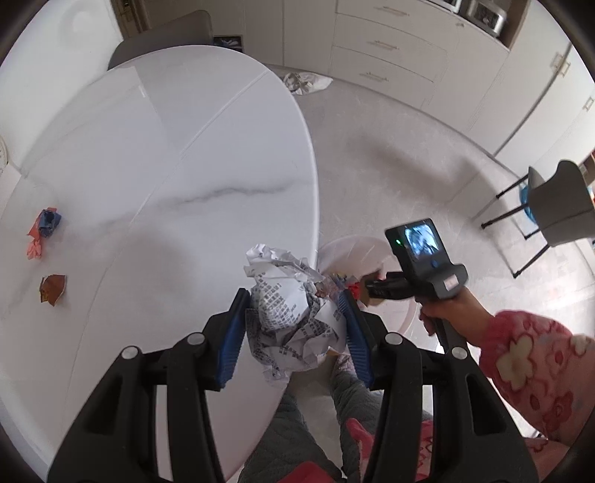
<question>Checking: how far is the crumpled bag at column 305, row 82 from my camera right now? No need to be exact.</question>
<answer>1369 millimeters.</answer>
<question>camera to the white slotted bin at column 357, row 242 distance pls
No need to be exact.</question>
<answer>490 millimeters.</answer>
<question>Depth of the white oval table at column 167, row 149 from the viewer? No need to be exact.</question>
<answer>272 millimeters.</answer>
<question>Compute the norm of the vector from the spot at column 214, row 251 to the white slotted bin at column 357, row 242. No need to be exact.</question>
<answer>348 millimeters.</answer>
